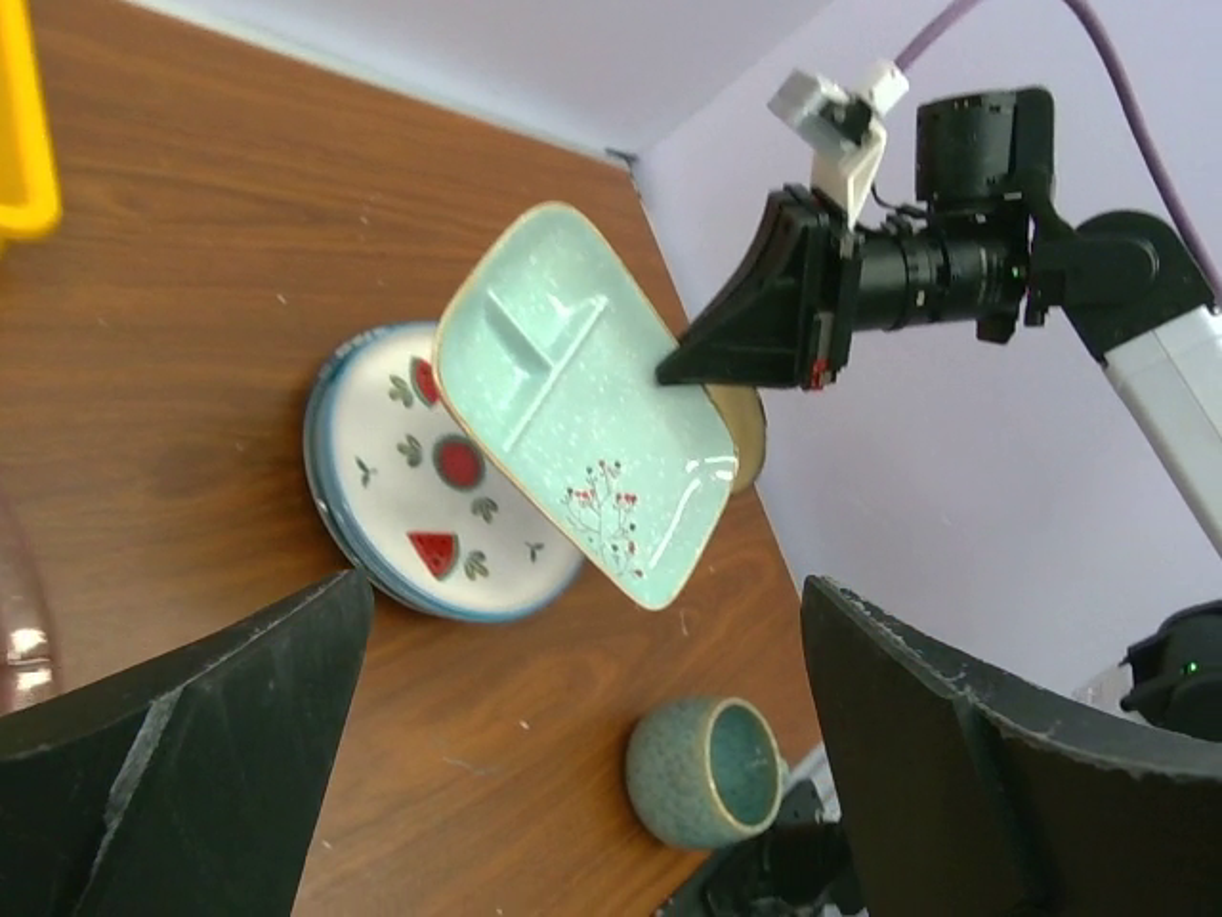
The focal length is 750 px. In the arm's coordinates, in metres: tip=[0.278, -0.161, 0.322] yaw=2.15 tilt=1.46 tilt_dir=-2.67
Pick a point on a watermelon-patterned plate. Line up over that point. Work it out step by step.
Watermelon-patterned plate: pixel (413, 505)
Where the gripper would land: (115, 785)
Offset right in the picture ≈ 0.101 m
Offset up in the picture ≈ 0.168 m
Picture right, in the arm's axes = (cos(yaw), sin(yaw)) = (cos(2.15), sin(2.15)) = (-0.547, 0.837)
Picture up, in the arm's axes = (-sin(yaw), cos(yaw)) = (-0.837, -0.547)
Move = offset right · picture right + offset up · picture up = 0.101 · (-0.547, 0.837) + 0.168 · (-0.837, -0.547) = (-0.196, -0.007) m
Target = tip + move = (0.278, -0.161) + (-0.196, -0.007) = (0.082, -0.168) m
Length of the move = √((-0.196)² + (-0.007)²) = 0.196 m
Lined up before the move (within 0.02 m)? 0.196 ≥ 0.02, so no
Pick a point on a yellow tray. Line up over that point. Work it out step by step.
Yellow tray: pixel (31, 132)
Where the gripper would land: (115, 785)
Offset right in the picture ≈ -0.142 m
Offset up in the picture ≈ 0.264 m
Picture right, in the arm's axes = (cos(yaw), sin(yaw)) = (cos(2.15), sin(2.15)) = (-0.547, 0.837)
Picture up, in the arm's axes = (-sin(yaw), cos(yaw)) = (-0.837, -0.547)
Move = offset right · picture right + offset up · picture up = -0.142 · (-0.547, 0.837) + 0.264 · (-0.837, -0.547) = (-0.143, -0.263) m
Target = tip + move = (0.278, -0.161) + (-0.143, -0.263) = (0.135, -0.424) m
Length of the move = √((-0.143)² + (-0.263)²) = 0.299 m
Lined up before the move (within 0.02 m)? 0.299 ≥ 0.02, so no
